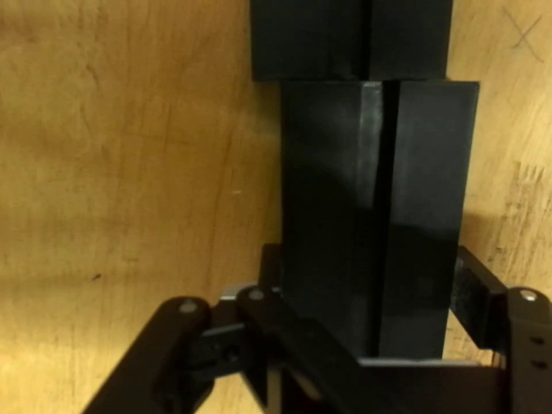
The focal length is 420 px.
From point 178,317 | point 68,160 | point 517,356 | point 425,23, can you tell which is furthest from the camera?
point 68,160

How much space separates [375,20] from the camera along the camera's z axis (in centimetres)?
13.1

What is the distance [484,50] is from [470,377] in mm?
114

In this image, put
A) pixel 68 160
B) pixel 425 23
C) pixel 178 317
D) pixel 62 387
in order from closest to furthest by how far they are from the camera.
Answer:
pixel 178 317
pixel 425 23
pixel 68 160
pixel 62 387

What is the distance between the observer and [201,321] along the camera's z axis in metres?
0.108

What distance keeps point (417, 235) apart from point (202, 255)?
0.082 m

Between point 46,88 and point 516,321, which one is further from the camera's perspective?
point 46,88

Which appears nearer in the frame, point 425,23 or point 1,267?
point 425,23

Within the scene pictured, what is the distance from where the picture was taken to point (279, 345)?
9.4 cm

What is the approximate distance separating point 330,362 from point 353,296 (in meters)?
0.070

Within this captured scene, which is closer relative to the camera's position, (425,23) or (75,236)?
(425,23)

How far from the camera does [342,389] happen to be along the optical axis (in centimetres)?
7.7

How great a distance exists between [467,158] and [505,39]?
49mm

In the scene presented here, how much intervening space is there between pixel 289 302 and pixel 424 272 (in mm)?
48

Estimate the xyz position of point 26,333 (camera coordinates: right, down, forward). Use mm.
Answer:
(-102, 52, 176)

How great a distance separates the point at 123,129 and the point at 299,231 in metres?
0.073

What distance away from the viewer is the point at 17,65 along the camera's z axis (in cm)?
14.7

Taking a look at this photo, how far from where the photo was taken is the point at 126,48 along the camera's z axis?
0.146 meters

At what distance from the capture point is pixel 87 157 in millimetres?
156

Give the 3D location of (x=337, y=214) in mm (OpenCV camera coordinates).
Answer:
(20, 3, 139)

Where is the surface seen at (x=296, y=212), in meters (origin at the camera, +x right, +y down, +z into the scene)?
(0.007, 0.002, 0.139)

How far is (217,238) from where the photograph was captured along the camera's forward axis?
0.546 ft

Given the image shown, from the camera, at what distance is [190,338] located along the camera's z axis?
0.102 meters
